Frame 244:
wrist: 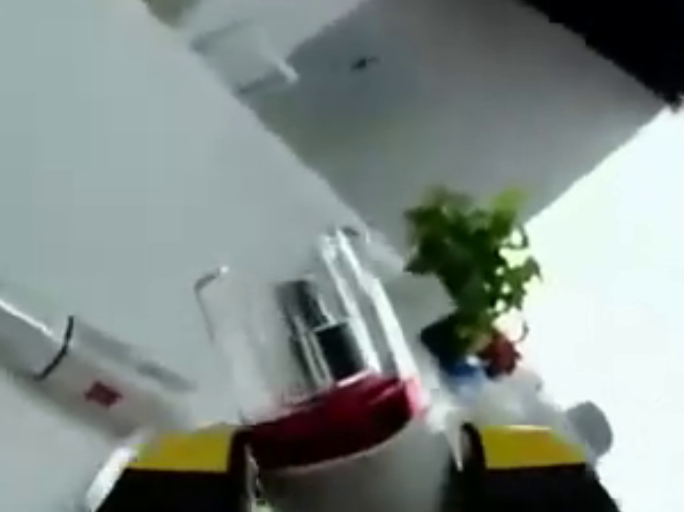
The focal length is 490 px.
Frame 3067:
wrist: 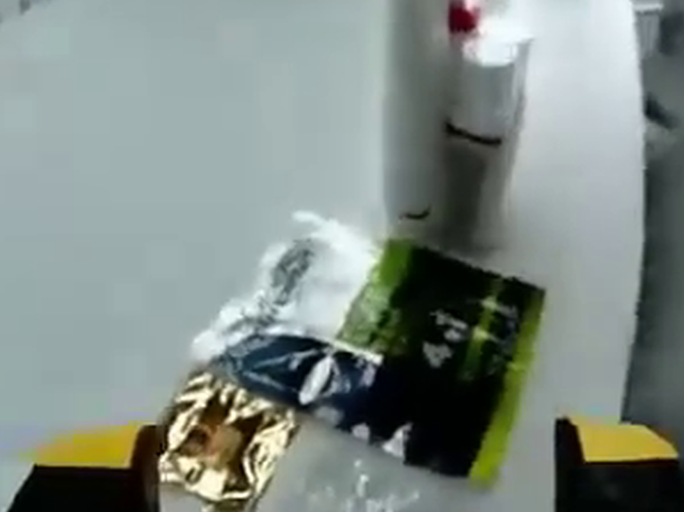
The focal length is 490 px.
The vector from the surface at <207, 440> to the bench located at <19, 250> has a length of 22 centimetres.
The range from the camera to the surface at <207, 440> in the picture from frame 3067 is 21 centimetres.
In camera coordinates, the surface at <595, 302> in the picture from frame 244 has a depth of 208 centimetres.
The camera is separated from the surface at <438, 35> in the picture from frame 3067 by 19 centimetres.
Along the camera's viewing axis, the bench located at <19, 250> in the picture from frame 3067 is 30 centimetres out.
